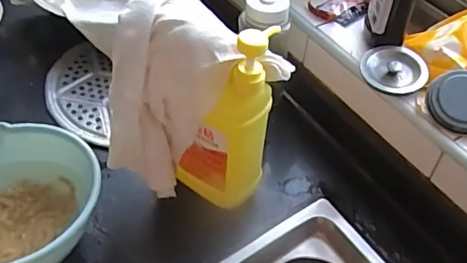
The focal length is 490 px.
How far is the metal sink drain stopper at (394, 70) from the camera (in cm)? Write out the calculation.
Edge pixels: (360, 70), (428, 70)
Actual size ~ 8.9 cm
Size in the image = 428 - 360 = 68 px
Depth = focal length * actual size / size in the image = 490 * 8.9 / 68 = 64.1 cm
